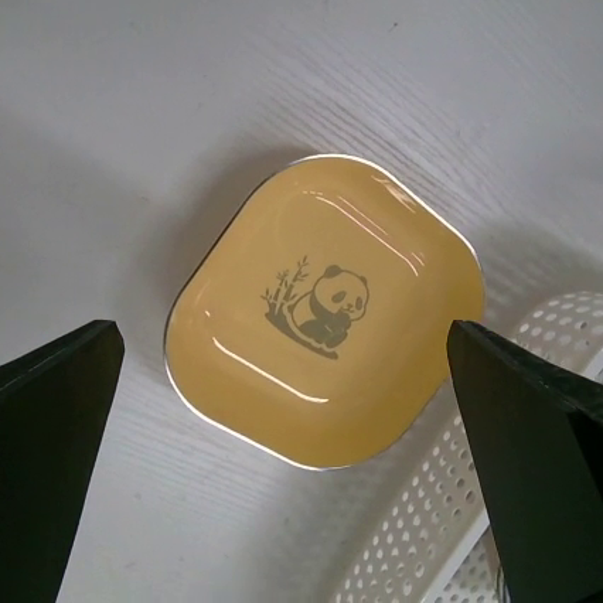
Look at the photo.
Measured from the fingertips, the plastic bin located at (598,363) is 17 cm away.
The yellow plate located at (326,309) is positioned to the gripper's right.
The camera's distance to the yellow plate located at (326,309) comes out to 30 cm.
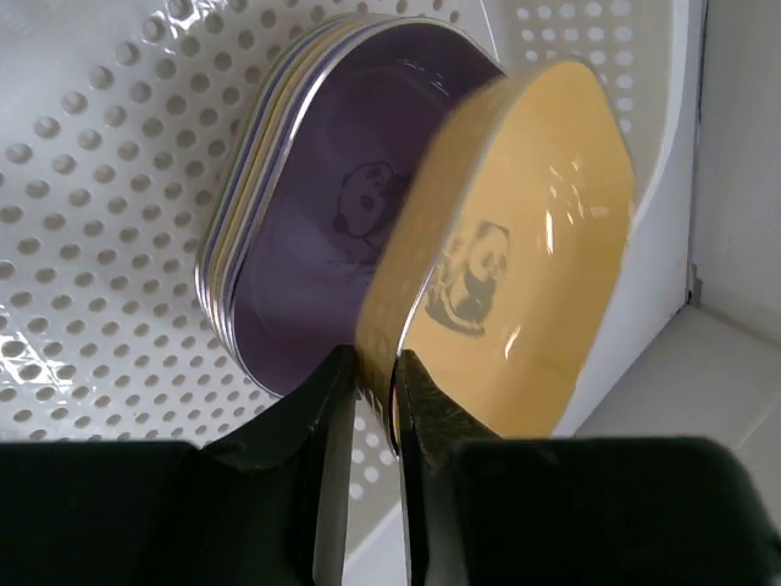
Measured from the fingertips, the yellow rounded-square plastic plate located at (525,244) is 9 cm away.
The lavender plate located at (319,244) is positioned to the gripper's left.
The camera's distance to the white perforated plastic bin located at (98,147) comes out to 16 cm.
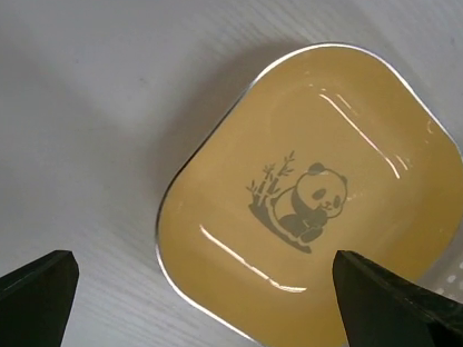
Measured from the fingertips, the yellow plate located at (312,200) is 11 cm away.
